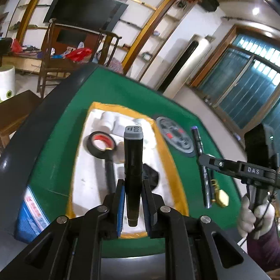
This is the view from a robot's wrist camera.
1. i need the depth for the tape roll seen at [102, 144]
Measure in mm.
262 millimeters
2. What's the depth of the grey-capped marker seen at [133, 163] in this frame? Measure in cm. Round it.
9 centimeters
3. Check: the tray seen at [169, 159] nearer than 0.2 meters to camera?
no
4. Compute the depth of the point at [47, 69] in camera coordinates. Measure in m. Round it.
0.91 meters
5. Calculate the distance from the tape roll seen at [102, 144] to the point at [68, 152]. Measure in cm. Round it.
7 centimeters
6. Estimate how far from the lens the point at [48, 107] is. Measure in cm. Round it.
25 centimeters
